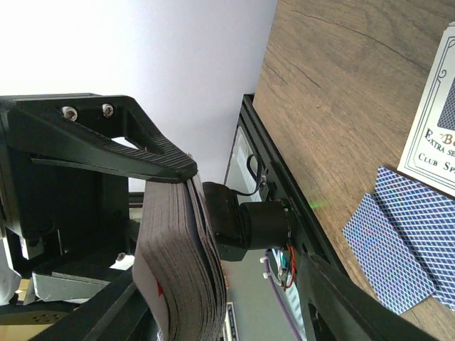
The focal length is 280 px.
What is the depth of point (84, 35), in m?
0.448
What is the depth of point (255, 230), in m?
0.335
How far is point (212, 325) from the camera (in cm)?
8.7
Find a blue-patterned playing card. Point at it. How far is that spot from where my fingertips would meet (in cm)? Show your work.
Where the fingertips would meet: at (230, 270), depth ≈ 9.5 cm
Blue-patterned playing card: at (400, 283), depth ≈ 20.8 cm
Forward = object depth − fingertip depth = 20.8 − 9.5 = 11.3 cm
Right of the fingertips ≈ 13.1 cm
Down from the fingertips ≈ 5.2 cm
Straight-line distance = √(forward² + right² + down²) = √(11.3² + 13.1² + 5.2²) = 18.1 cm
